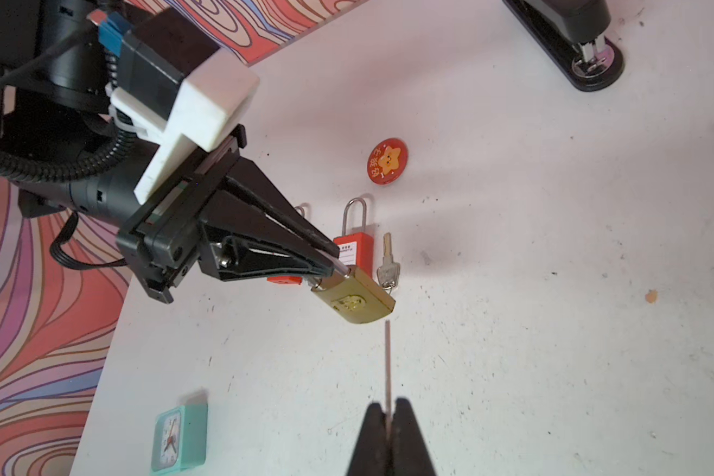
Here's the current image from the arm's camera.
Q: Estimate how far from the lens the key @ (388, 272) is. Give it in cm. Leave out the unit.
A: 34.4
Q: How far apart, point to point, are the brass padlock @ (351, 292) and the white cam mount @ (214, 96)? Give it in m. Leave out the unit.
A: 0.142
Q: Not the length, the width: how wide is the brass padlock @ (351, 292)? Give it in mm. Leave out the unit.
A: 44
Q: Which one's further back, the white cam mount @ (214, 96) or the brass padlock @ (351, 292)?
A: brass padlock
